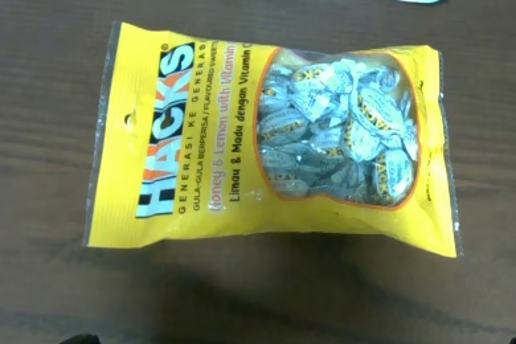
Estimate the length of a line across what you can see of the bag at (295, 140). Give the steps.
Real size ≈ 16.6 cm
Edges: (97, 135), (446, 144)
Apparent size = √((446 - 97)² + (144 - 135)²) = 349 px
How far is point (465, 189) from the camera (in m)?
0.225
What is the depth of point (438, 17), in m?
0.265
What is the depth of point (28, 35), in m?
0.234
